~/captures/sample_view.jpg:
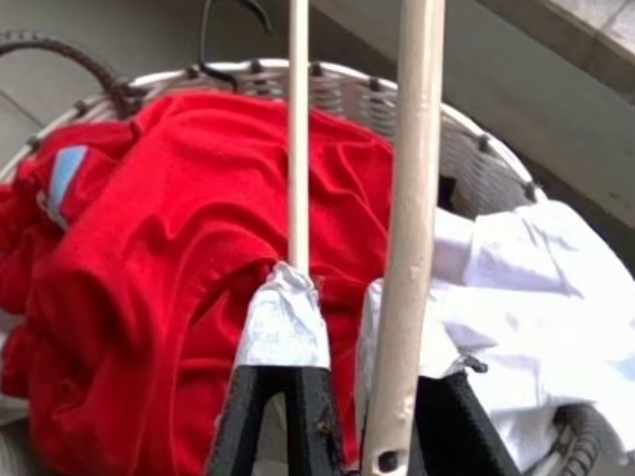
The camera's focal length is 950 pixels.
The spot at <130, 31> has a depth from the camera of 1.022 m.
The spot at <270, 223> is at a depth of 0.496 m.
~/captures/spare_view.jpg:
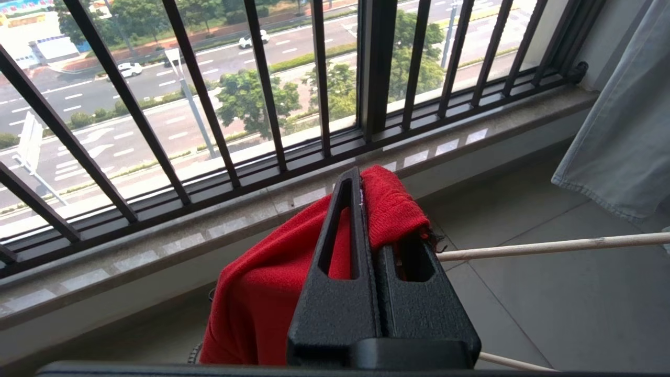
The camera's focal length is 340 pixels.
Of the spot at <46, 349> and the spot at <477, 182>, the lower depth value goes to the spot at <46, 349>.
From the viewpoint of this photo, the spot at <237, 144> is 0.783 m away.
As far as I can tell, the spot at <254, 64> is 0.657 m from the camera.
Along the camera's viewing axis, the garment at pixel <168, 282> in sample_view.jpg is 0.460 m out.
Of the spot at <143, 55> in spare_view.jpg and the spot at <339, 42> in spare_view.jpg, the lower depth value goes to the spot at <143, 55> in spare_view.jpg.
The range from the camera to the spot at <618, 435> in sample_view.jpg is 0.472 m.
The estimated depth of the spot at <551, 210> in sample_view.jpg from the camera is 0.542 m.
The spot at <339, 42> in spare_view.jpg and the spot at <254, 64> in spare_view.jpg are 0.193 m apart.
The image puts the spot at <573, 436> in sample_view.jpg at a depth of 0.490 m.
